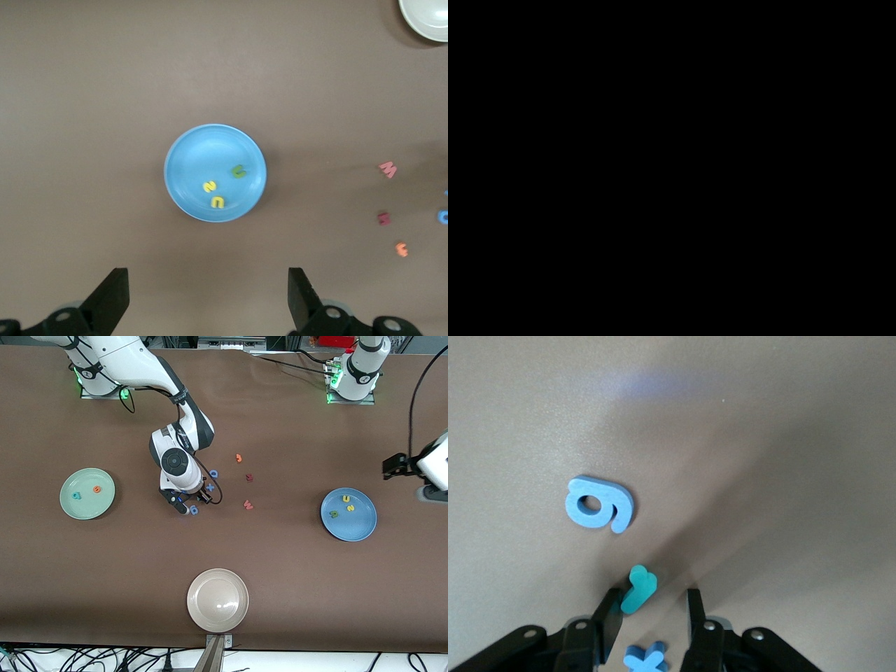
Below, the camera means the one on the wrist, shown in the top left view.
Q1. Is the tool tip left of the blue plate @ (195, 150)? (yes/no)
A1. No.

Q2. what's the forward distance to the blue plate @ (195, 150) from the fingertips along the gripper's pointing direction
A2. 38.2 cm.

